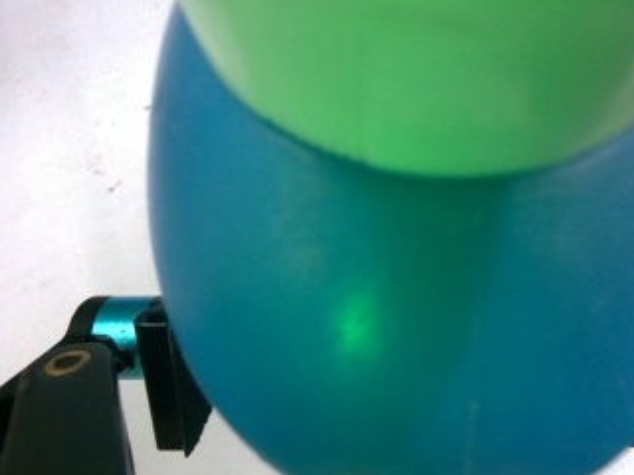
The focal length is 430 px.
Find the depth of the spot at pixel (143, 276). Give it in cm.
20.7 centimeters.
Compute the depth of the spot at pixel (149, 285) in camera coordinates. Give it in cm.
20.5 centimeters.
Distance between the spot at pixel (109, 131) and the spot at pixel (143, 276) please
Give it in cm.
8.8 centimeters.
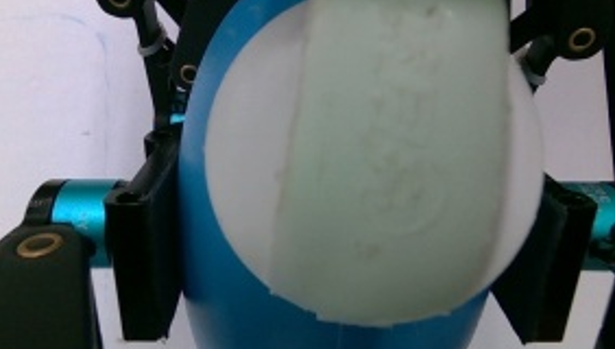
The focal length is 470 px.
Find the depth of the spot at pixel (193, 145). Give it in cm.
8.6 centimeters.
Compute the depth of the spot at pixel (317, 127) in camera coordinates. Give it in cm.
5.6 centimeters.
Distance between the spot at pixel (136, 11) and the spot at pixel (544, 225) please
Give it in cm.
12.2 centimeters.
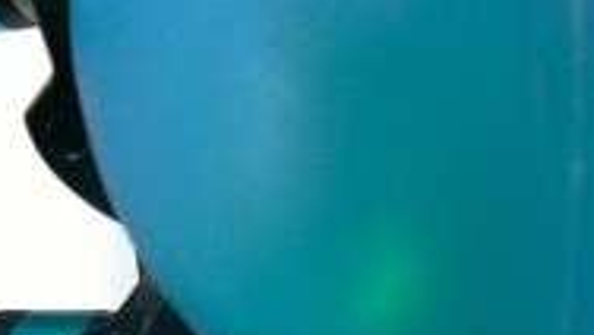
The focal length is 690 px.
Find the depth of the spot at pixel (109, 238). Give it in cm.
28.0 centimeters.
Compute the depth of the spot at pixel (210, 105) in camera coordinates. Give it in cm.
4.3 centimeters.
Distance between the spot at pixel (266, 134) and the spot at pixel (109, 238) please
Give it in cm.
25.1 centimeters.
